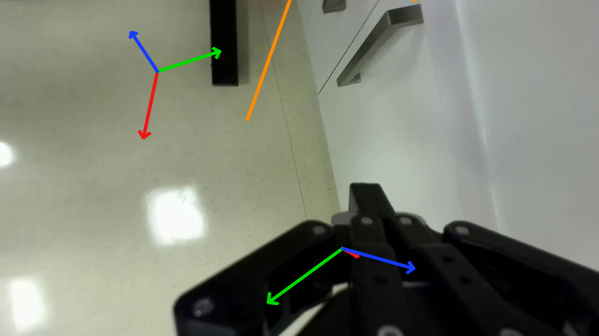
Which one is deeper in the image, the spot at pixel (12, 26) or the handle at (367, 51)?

The spot at pixel (12, 26).

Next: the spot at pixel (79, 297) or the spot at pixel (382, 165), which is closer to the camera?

The spot at pixel (382, 165).

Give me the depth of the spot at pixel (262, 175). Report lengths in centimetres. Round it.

106 centimeters.

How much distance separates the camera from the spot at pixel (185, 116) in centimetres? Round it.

102 centimeters.

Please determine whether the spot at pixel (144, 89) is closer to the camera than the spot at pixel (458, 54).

Nope.

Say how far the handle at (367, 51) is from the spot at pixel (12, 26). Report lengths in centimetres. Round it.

112 centimeters.

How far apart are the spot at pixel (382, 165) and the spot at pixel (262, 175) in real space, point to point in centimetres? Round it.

63 centimeters.

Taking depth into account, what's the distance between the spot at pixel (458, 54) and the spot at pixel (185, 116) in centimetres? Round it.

94 centimeters.

